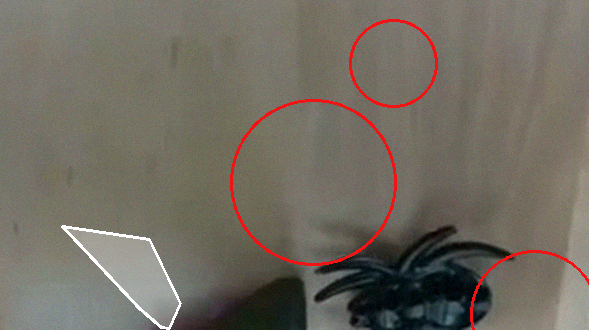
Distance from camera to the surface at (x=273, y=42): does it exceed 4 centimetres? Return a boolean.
true

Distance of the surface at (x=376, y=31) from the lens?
9.4 centimetres

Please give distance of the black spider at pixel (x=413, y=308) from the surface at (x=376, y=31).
4.4 centimetres

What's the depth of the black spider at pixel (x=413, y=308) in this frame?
10.6 centimetres

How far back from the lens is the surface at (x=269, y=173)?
10.1 centimetres

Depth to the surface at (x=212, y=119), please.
9.9 centimetres

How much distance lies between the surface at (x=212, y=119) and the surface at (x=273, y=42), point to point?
1.4 centimetres

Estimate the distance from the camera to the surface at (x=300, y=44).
9.5 centimetres

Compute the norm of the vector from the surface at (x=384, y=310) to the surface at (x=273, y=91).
3.9 centimetres

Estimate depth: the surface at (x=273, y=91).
9.7 centimetres

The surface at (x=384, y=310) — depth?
10.7 centimetres

